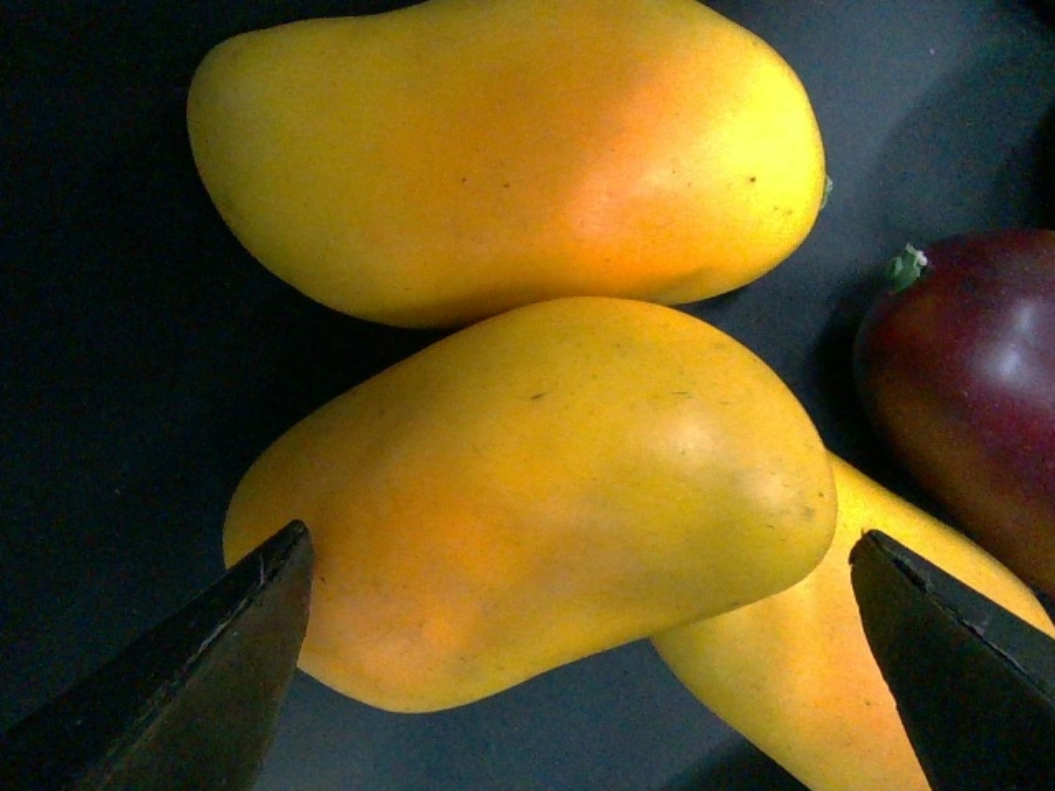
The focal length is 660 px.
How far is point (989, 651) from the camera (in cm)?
7.4
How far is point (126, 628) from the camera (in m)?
0.157
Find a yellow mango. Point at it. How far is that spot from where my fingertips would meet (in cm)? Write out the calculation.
Where the fingertips would meet: at (579, 551), depth ≈ 10.0 cm
Yellow mango: at (437, 163), depth ≈ 10.1 cm
Ahead = object depth - fingertip depth = 10.1 - 10.0 = 0.1 cm
Right of the fingertips ≈ -2.2 cm
Down from the fingertips ≈ -6.0 cm
Distance = sqrt(ahead^2 + right^2 + down^2) = sqrt(0.1^2 + (-2.2)^2 + (-6.0)^2) = 6.4 cm
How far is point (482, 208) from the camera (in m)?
0.102
